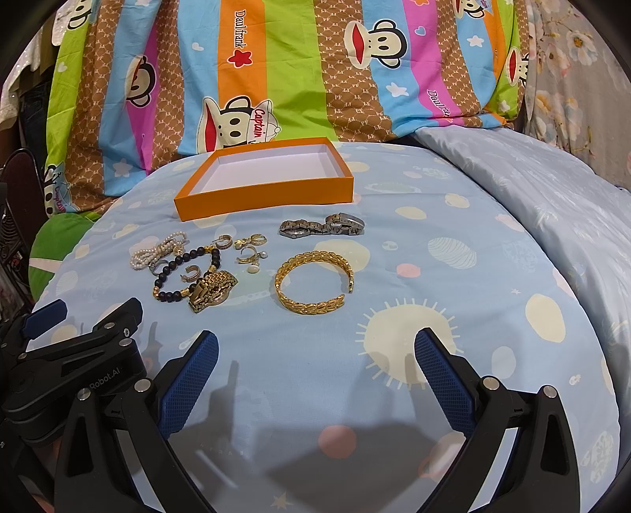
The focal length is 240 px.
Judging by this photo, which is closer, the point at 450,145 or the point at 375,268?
the point at 375,268

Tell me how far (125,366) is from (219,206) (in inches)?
8.30

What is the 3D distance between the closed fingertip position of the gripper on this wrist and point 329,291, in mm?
52

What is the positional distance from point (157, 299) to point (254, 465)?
0.153 m

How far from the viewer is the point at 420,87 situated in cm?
52.7

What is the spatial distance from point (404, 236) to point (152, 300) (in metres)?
0.239

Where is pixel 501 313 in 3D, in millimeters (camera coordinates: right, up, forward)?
(144, -37, 150)

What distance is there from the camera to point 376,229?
0.232m

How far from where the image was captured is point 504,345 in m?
0.130

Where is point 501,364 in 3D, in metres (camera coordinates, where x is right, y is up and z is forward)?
(0.125, -0.067, 0.121)

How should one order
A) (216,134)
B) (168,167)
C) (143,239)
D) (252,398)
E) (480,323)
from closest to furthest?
(252,398)
(480,323)
(143,239)
(168,167)
(216,134)

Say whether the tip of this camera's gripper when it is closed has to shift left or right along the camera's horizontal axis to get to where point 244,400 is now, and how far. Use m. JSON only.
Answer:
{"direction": "left", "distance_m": 0.043}

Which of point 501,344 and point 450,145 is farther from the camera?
point 450,145

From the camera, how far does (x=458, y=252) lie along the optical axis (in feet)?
0.667

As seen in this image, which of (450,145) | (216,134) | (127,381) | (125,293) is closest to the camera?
(127,381)

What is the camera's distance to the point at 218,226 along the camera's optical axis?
24.9cm

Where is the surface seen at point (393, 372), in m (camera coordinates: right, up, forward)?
(0.045, -0.063, 0.130)

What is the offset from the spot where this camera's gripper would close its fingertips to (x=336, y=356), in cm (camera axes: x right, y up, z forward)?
(1.1, -1.9, 1.1)

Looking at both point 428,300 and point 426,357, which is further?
point 428,300

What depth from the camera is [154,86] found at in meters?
0.478

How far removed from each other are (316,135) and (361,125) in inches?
4.44

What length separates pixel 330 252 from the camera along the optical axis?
0.206 m

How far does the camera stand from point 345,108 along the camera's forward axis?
529 millimetres

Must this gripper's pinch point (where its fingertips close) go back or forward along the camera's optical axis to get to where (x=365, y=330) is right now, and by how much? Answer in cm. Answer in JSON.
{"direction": "forward", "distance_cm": 2.4}

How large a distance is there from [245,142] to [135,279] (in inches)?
17.94

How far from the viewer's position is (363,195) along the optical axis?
28.5 centimetres

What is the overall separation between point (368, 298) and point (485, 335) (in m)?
0.093
